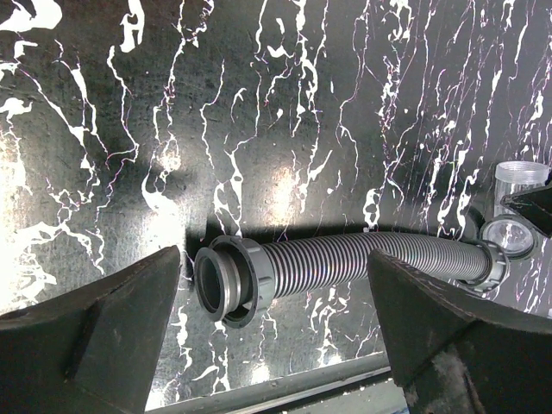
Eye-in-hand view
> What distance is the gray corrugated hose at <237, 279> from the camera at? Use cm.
Roughly 23.2 cm.
